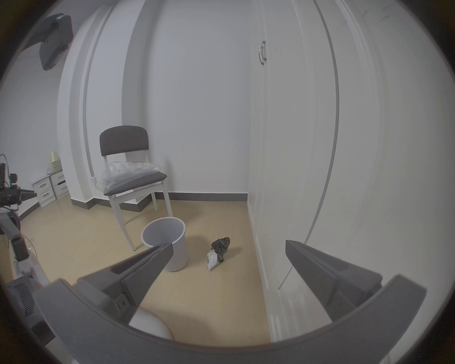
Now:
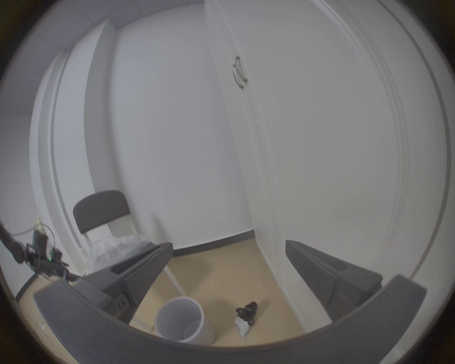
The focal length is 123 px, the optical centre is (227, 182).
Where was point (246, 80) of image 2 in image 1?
[265, 59]
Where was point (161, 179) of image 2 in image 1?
[181, 127]
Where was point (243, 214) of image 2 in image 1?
[243, 177]
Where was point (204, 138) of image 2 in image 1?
[227, 102]
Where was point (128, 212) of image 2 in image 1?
[146, 148]
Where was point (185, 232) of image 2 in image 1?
[189, 179]
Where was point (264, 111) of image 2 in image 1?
[271, 81]
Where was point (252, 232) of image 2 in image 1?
[246, 195]
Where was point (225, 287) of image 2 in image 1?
[209, 229]
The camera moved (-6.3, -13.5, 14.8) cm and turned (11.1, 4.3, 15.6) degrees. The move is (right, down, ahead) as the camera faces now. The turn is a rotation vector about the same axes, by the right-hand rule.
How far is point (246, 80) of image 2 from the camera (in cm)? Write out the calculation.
In image 1: (265, 59)
Lens distortion: too large to triangulate
Depth ~ 31.4 cm
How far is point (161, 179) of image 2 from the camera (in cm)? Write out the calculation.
In image 1: (181, 127)
Lens distortion: too large to triangulate
Depth ~ 92.6 cm
